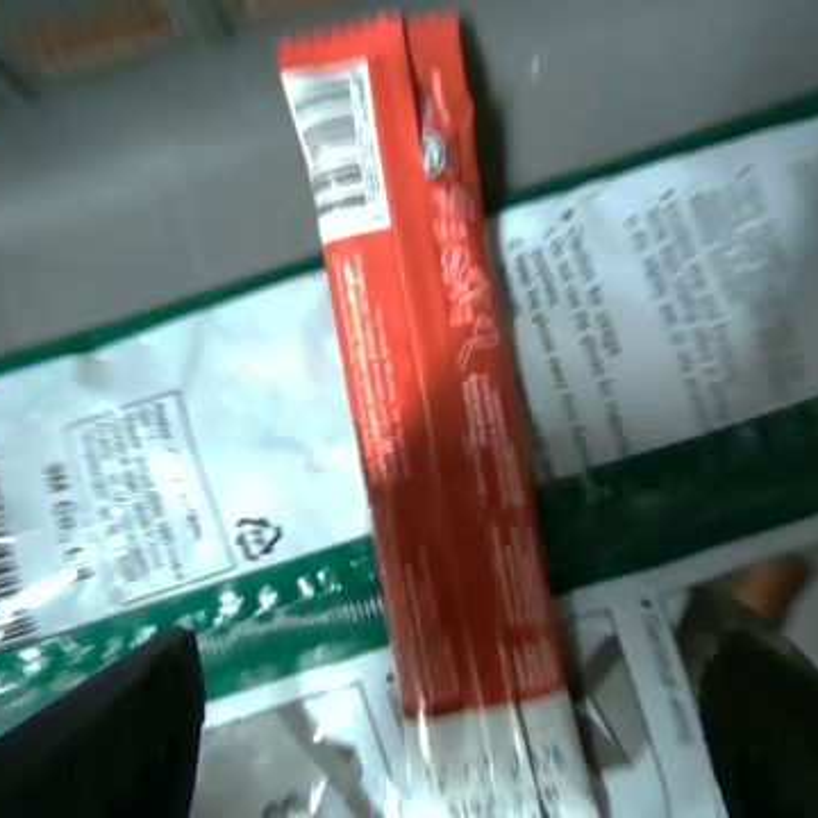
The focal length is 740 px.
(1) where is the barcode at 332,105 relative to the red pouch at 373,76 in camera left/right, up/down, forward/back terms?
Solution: 0.7 centimetres left, 0.5 centimetres down and 0.1 centimetres forward
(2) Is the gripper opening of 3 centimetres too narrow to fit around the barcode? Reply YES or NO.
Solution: NO
